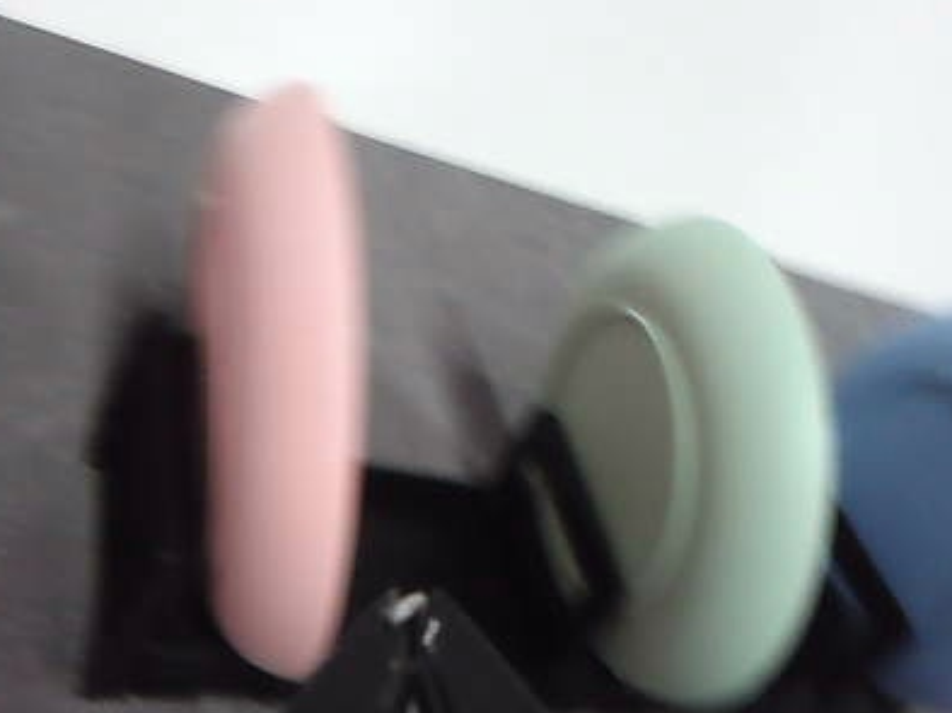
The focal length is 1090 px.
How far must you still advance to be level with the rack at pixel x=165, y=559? 7.5in
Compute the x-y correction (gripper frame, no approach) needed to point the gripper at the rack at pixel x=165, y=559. left: 3.0in, down: 4.0in
